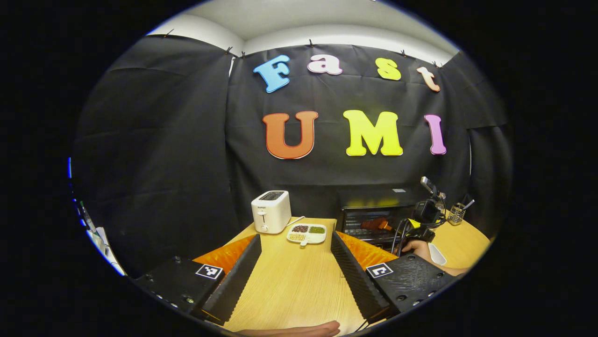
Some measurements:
Question: Judge whether the point at [220, 91] lies more than 60 inches away from the camera. (yes/no)
Answer: no

Question: Say the depth of the point at [317, 77].
Answer: 29.2 inches

Question: Identify whichever of the point at [359, 95] and the point at [300, 227] lies farther from the camera.
Answer: the point at [359, 95]

Question: Please tell me whether the point at [241, 94] or the point at [275, 225] is farther from the camera.
Answer: the point at [241, 94]

